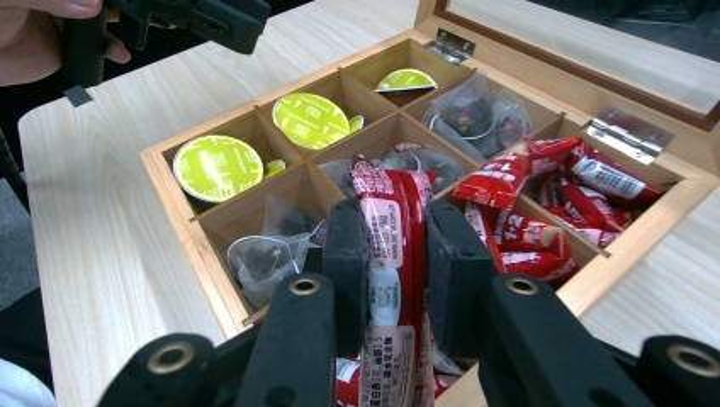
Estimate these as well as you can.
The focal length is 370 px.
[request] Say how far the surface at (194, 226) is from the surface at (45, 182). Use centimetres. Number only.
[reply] 25.8
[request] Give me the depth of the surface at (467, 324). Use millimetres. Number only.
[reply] 76
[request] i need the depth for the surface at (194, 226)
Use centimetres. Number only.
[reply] 19.0
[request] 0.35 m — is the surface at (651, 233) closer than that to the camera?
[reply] yes
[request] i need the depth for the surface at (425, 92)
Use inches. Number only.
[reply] 9.7
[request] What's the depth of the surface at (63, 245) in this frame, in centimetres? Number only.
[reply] 28.9
